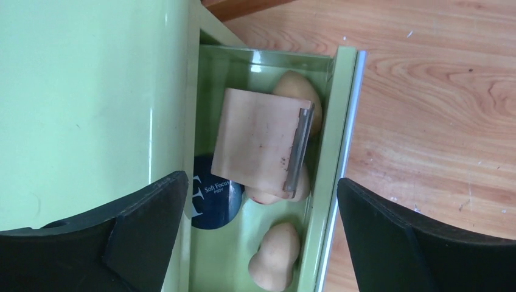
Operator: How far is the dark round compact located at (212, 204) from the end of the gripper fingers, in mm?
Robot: about 83 millimetres
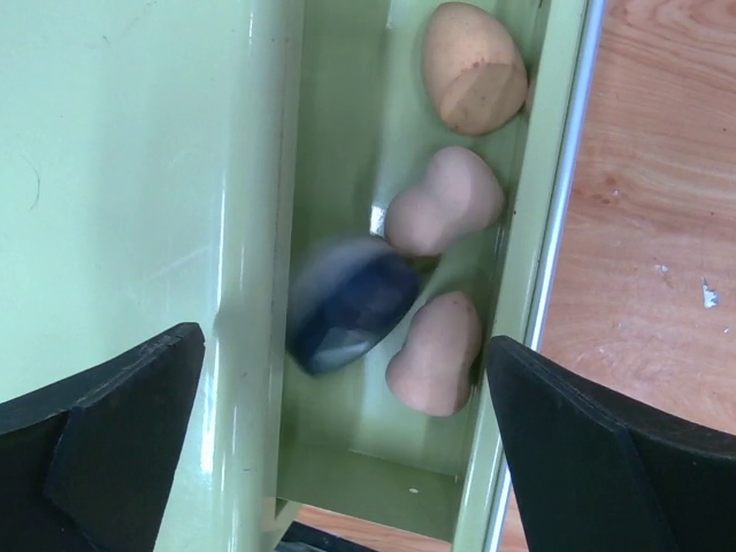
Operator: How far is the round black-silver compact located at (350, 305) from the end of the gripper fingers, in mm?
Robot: about 49 millimetres
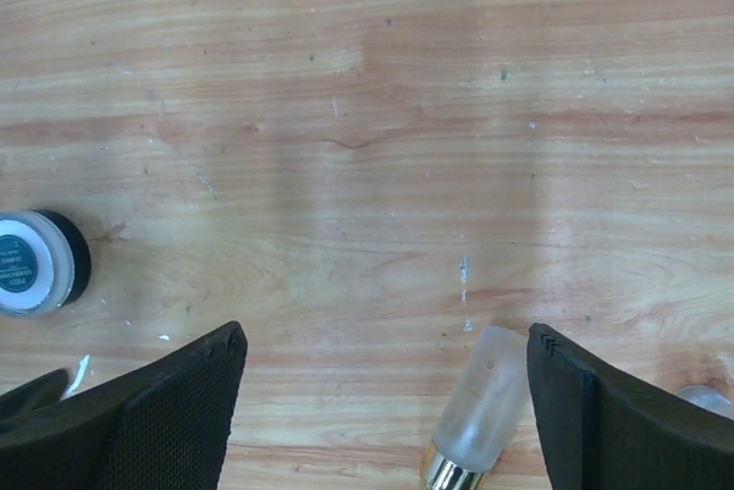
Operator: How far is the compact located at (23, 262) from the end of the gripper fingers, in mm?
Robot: about 271 millimetres
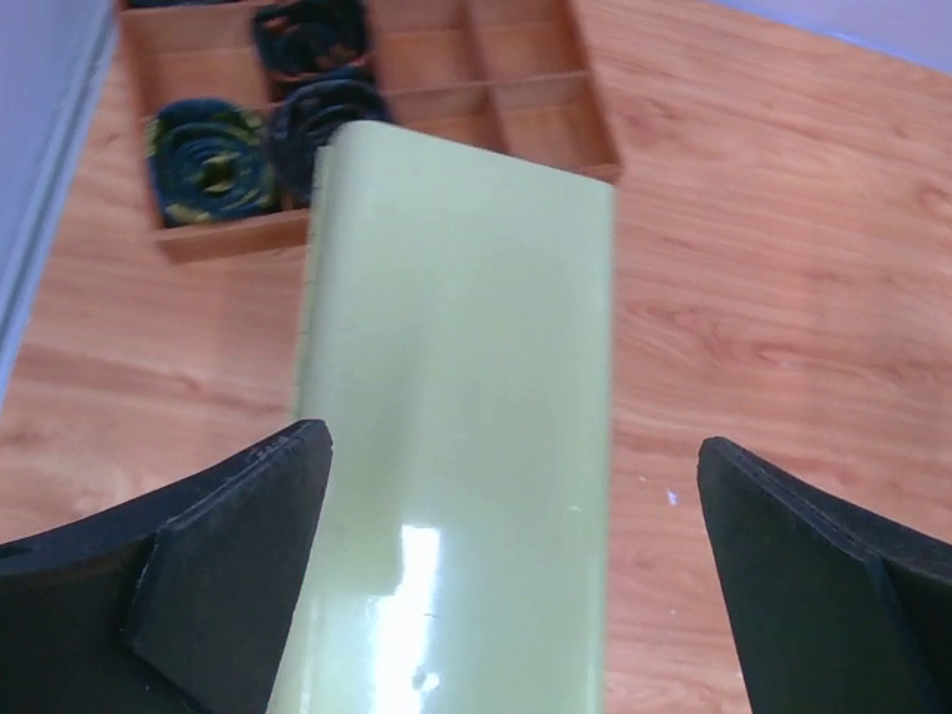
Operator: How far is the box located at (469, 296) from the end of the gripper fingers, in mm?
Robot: about 166 millimetres
